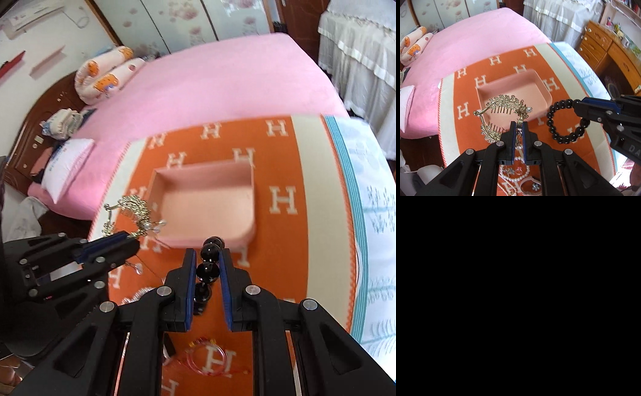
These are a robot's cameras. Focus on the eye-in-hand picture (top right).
less depth (the spot at pixel 528,14 vs the gold hair comb ornament at 504,102)	gold hair comb ornament at 504,102
Euclidean the orange H-pattern blanket at 470,108–the gold hair comb ornament at 504,102 (cm)	19.4
distance between the pink tray at 538,80 and the spot at pixel 528,14 (cm)	220.7
the pink tray at 538,80 distance from viewpoint (cm)	28.5
nearer item, the orange H-pattern blanket at 470,108 vs the spot at pixel 554,151	spot at pixel 554,151
depth of the spot at pixel 513,140 (cm)	8.9
